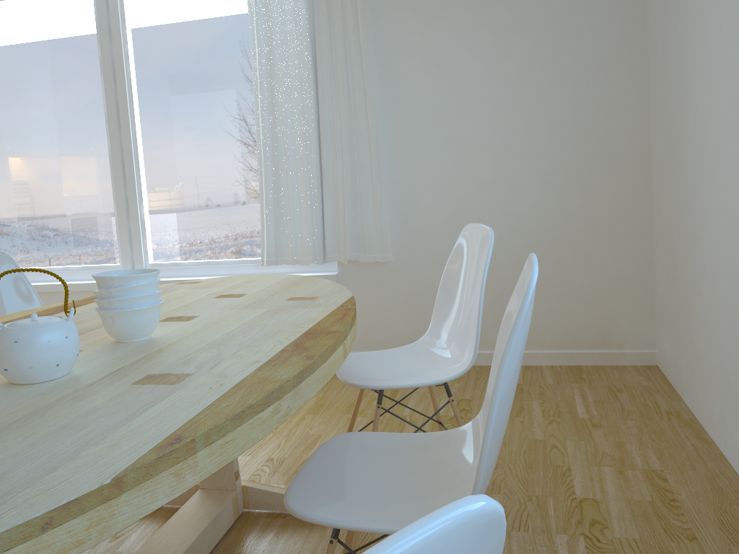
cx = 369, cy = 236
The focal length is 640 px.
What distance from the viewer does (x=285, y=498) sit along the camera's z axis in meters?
1.19

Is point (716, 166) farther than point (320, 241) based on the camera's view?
No

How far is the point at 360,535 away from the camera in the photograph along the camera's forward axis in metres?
1.92

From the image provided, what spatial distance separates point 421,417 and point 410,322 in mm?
848

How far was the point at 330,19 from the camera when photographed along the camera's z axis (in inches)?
138

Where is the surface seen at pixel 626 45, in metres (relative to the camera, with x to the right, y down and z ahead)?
(1.30, -0.97, 3.24)

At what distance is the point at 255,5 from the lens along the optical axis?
141 inches

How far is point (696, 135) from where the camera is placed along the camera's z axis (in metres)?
2.44

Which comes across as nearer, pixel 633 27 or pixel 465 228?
pixel 465 228

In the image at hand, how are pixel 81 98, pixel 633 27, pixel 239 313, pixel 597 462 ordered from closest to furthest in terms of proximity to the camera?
1. pixel 239 313
2. pixel 597 462
3. pixel 633 27
4. pixel 81 98

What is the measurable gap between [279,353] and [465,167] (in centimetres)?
239

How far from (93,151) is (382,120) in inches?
75.2

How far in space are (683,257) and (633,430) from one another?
2.48 ft

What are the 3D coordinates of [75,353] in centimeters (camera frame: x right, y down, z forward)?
(-56, 22, 122)

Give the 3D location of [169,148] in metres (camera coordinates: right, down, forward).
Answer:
(-1.24, -0.54, 3.96)

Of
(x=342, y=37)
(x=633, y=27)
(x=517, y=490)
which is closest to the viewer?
(x=517, y=490)

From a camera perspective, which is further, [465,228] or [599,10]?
[599,10]

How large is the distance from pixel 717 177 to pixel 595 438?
1.08 metres

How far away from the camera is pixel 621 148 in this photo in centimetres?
329

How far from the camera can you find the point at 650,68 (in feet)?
10.4

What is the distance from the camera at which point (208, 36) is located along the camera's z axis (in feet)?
12.6

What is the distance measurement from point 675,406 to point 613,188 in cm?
113

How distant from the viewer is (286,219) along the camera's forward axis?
3619 millimetres
